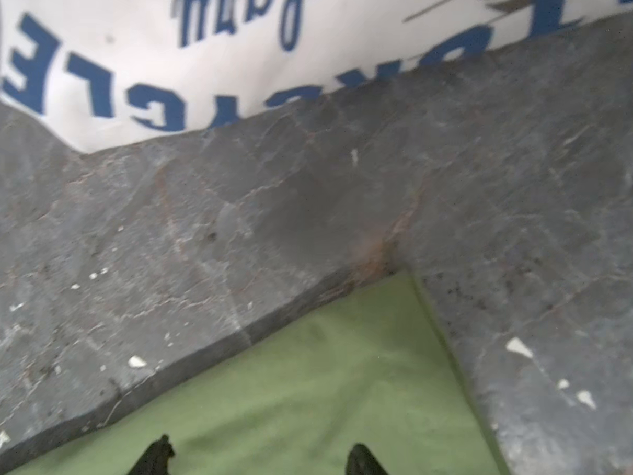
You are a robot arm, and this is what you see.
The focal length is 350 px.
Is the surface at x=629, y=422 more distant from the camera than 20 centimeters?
no
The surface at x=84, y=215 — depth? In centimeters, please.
Roughly 16.2 centimeters from the viewpoint.
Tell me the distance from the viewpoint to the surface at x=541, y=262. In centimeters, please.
It's about 13.2 centimeters away.
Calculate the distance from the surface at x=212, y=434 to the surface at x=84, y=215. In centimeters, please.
Roughly 11.8 centimeters in a straight line.
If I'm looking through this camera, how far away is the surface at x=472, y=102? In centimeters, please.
Its depth is about 13.5 centimeters.
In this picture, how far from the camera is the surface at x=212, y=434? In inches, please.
Close to 6.0 inches.
